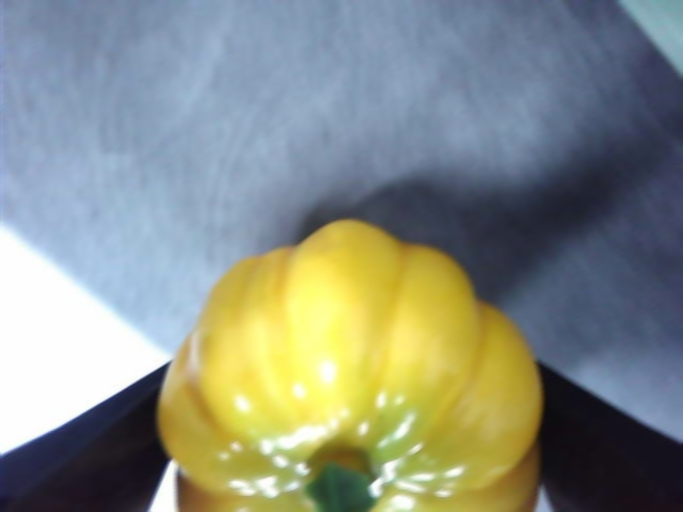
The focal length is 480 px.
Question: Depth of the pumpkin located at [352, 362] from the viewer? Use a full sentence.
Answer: The pumpkin located at [352, 362] has a depth from the camera of 8.1 centimeters.

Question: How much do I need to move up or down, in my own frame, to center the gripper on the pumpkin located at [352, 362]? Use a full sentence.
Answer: In the eye-in-hand camera, the up/down gap between the gripper's aim and the pumpkin located at [352, 362] is 2.6 centimeters up.

